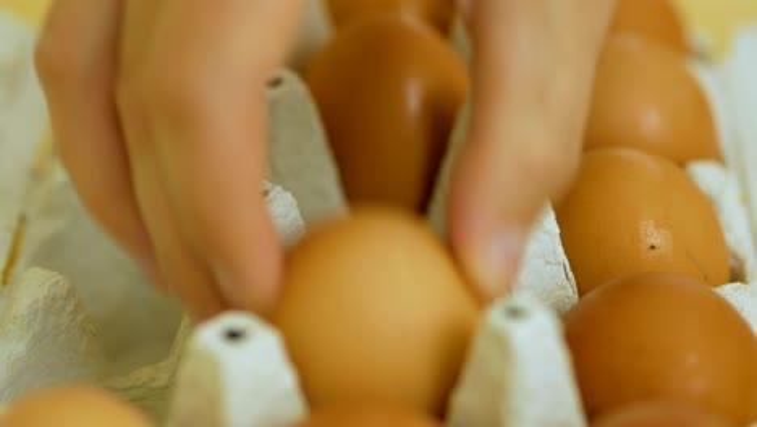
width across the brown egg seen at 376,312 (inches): 2
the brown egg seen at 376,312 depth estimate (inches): 16
